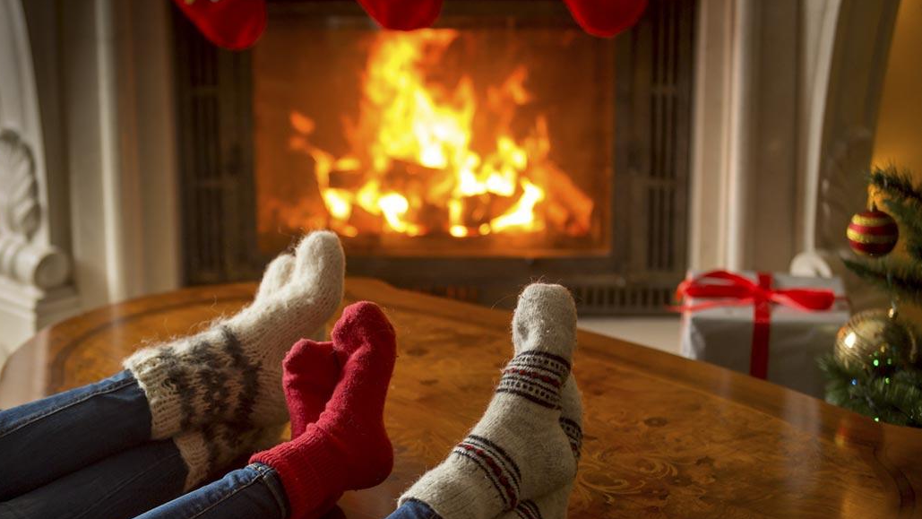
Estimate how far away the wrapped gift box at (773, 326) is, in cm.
181.5
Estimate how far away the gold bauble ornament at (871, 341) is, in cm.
159.4
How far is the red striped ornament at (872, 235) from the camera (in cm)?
160.7
